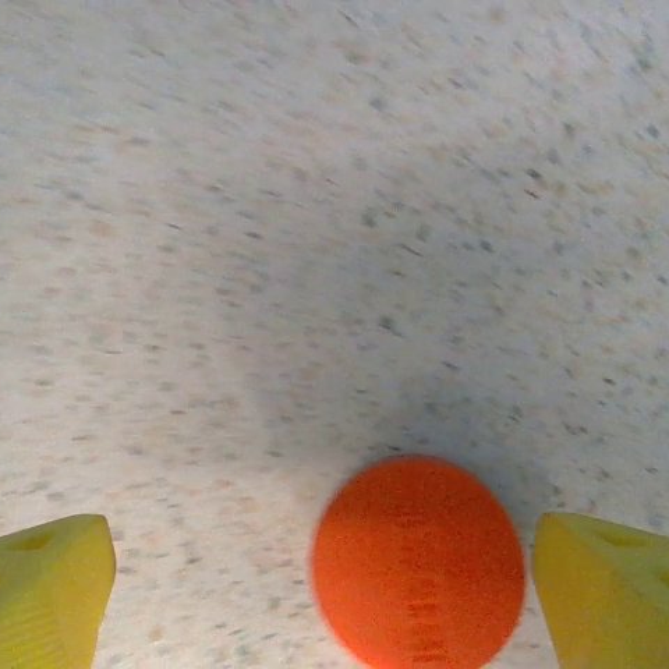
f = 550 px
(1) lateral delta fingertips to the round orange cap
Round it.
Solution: Right by 2 cm
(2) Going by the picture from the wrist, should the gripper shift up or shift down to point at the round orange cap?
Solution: Down
